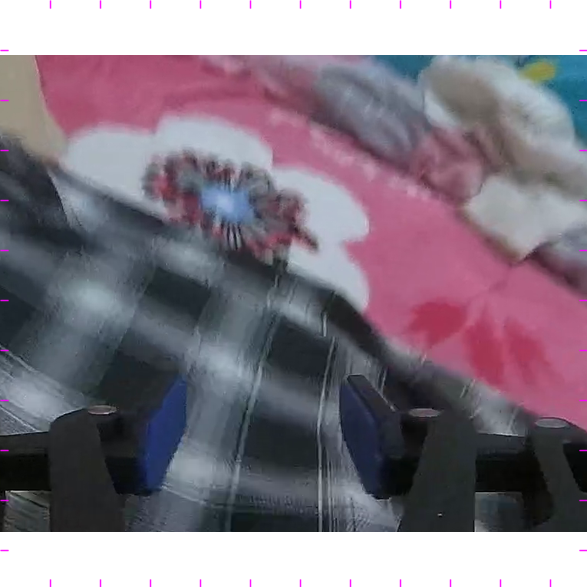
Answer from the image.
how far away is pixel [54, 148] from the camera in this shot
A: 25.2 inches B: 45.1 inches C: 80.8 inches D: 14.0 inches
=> D
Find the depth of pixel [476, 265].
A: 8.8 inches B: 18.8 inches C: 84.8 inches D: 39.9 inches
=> B
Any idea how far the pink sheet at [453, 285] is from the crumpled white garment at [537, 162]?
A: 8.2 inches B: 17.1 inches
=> A
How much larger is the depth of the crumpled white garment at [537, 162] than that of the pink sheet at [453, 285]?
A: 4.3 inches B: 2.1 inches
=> A
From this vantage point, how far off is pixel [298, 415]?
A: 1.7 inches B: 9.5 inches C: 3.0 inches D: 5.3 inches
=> B
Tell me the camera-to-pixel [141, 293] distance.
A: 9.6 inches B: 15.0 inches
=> A
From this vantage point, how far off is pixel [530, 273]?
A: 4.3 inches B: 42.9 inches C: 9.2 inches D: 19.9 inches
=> D
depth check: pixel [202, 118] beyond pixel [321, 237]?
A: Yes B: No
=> A
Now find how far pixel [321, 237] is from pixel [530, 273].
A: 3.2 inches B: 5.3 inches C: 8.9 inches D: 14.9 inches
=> C
